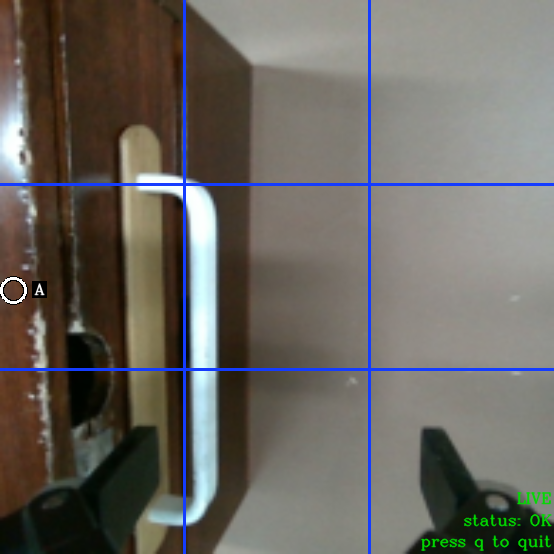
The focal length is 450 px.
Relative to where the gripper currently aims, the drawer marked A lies 90 millimetres to the left and 61 millimetres up.
